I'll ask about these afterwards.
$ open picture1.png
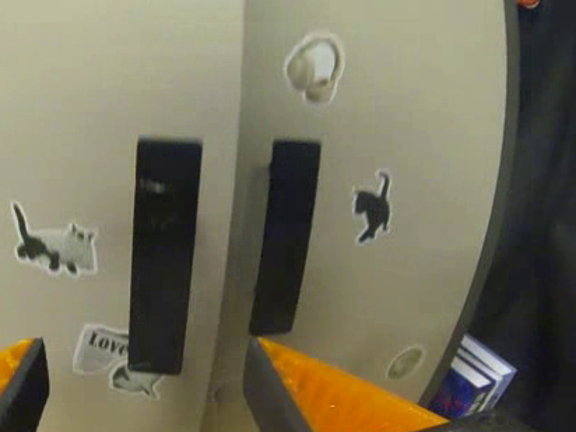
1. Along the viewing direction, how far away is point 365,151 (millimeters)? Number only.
257
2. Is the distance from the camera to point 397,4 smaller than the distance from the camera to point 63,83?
No.
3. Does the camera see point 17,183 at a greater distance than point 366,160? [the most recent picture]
No.
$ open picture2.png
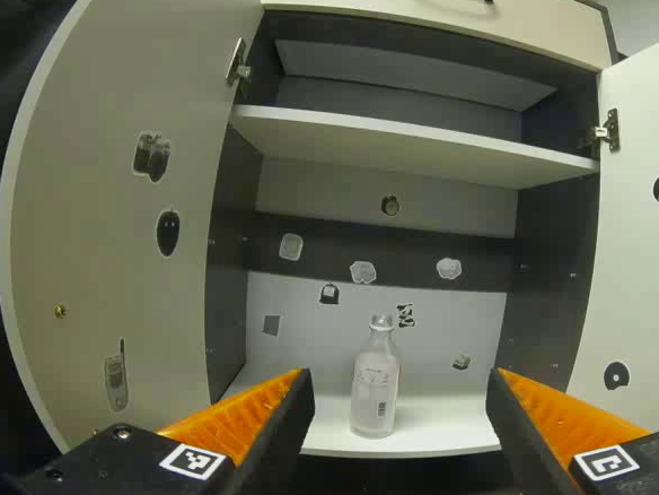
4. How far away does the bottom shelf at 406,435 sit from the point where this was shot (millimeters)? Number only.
436
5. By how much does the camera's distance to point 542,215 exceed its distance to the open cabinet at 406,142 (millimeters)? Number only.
91
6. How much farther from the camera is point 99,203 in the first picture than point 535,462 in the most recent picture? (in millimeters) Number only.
106
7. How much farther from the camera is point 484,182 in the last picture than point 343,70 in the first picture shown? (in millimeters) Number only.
353
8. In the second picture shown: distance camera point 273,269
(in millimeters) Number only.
641
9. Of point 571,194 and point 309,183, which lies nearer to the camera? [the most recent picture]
point 571,194
